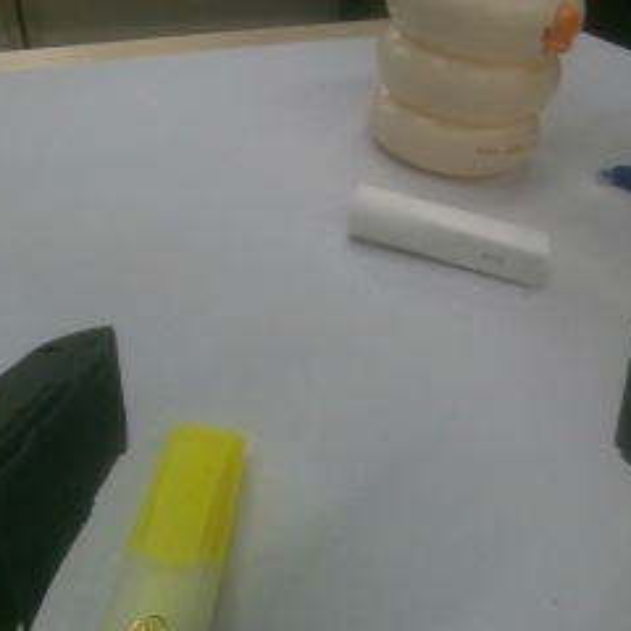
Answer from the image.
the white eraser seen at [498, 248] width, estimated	0.9in
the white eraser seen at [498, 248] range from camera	9.8in
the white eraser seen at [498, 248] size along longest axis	3.4in
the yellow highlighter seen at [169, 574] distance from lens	5.3in
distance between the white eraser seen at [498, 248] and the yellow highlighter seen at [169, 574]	7.3in
